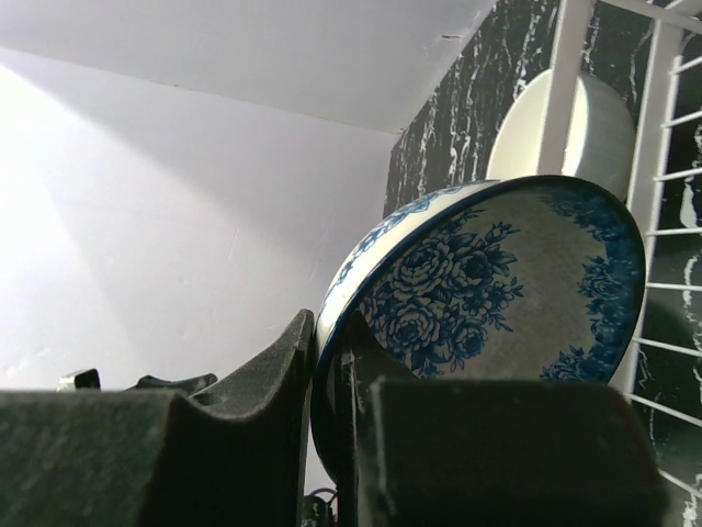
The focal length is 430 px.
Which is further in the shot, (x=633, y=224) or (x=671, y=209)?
(x=671, y=209)

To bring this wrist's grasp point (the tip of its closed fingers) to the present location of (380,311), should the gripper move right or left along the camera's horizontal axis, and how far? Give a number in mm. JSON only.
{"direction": "right", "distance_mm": 18}

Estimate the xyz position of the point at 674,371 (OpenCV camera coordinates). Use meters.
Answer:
(0.174, 0.056, 0.231)

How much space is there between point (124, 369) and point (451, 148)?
786 mm

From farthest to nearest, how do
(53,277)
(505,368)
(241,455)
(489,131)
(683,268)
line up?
1. (53,277)
2. (489,131)
3. (683,268)
4. (505,368)
5. (241,455)

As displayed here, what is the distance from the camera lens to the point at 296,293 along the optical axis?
97.2cm

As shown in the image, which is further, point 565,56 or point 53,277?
point 53,277

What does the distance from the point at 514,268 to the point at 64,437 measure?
0.154 metres

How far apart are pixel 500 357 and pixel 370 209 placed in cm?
85.9

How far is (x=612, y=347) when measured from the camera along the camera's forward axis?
16.1 centimetres

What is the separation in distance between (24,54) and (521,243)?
1.154m

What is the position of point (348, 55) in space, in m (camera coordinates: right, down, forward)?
(-0.006, -0.373, 0.756)

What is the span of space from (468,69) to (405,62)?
0.165m

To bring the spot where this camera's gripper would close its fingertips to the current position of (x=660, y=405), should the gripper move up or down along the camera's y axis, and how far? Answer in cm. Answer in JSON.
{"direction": "down", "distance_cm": 5.9}

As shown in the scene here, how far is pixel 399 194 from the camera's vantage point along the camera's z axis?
2.913 feet

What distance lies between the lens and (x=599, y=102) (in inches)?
9.52

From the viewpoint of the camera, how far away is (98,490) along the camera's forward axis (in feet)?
0.094

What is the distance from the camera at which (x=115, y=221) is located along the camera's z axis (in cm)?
91.9

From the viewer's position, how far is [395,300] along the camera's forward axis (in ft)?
0.524

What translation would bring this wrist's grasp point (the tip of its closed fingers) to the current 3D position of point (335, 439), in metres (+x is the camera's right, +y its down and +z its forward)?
(0.003, 0.031, -0.031)

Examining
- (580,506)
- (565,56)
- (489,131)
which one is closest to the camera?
(580,506)

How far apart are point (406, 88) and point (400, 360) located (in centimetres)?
76.2

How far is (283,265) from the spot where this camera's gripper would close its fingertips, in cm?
83.6

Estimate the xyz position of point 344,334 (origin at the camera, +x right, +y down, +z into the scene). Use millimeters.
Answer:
(-2, 18, 114)

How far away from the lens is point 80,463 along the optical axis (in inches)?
1.17

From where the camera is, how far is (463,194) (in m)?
0.113

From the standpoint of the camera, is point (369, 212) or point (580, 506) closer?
point (580, 506)
